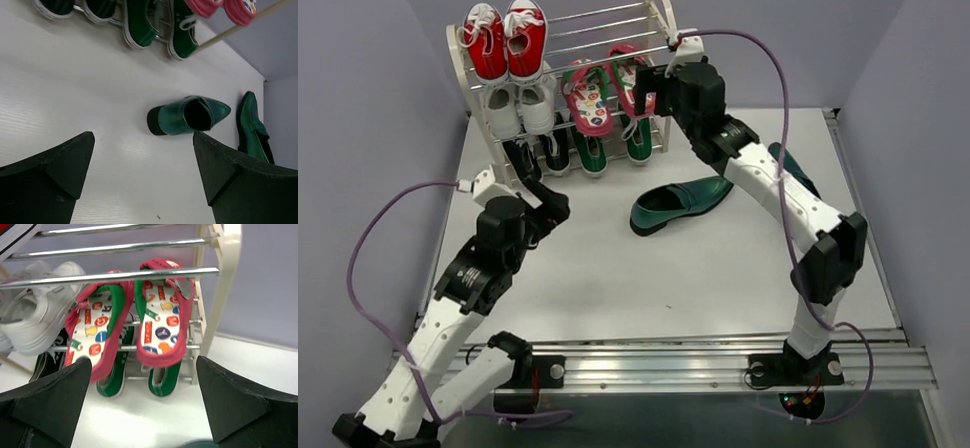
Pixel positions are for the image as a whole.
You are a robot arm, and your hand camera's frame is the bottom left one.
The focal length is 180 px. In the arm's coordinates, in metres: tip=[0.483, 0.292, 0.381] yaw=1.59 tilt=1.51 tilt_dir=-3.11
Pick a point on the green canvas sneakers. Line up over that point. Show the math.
Green canvas sneakers: pixel (165, 375)
Where the gripper would land: (165, 433)
Gap right in the picture ≈ 0.010 m
Gap up in the picture ≈ 0.102 m
Picture right, in the arm's axes = (cos(yaw), sin(yaw)) = (cos(1.59), sin(1.59)) = (-0.019, 1.000)
Picture up, in the arm's axes = (-sin(yaw), cos(yaw)) = (-1.000, -0.019)
Move = gap right × picture right + gap up × picture up = 0.010 × (-0.019, 1.000) + 0.102 × (-1.000, -0.019) = (-0.102, 0.008) m
New position = tip + move = (0.483, 0.292) + (-0.102, 0.008) = (0.381, 0.300) m
Distance to move = √((-0.102)² + 0.008²) = 0.102 m
Lined up before moving (within 0.02 m)? 0.102 ≥ 0.02, so no
